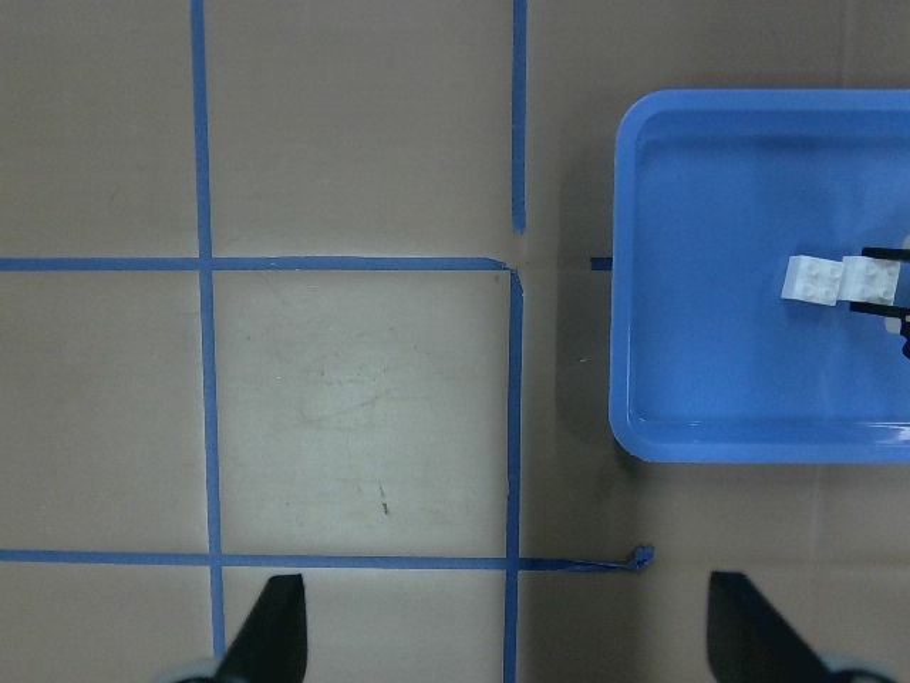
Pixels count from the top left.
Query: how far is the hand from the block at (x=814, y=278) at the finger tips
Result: The gap is 41.7 centimetres.
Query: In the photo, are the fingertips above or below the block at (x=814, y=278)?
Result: The fingertips appear below the block at (x=814, y=278) in the photo.
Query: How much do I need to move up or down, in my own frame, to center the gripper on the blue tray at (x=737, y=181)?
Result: Move 14.0 centimetres up.
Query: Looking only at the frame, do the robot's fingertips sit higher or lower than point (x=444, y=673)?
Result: In the frame, the robot's fingertips appear higher than point (x=444, y=673).
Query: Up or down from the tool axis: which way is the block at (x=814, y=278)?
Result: The gripper should go up.
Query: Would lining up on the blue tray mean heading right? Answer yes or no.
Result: yes
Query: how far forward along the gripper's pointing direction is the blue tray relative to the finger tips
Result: I'd say 35.2 centimetres.
